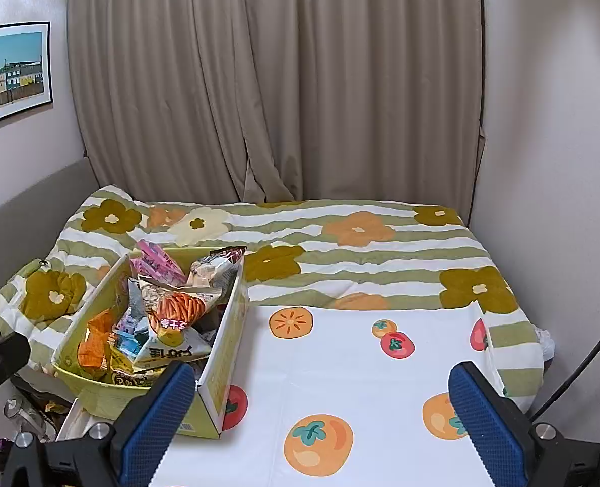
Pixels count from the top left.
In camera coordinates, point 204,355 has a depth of 375 mm.
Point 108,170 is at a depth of 1503 mm.
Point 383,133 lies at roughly 1426 mm from the camera.
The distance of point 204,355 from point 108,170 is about 1603 mm.
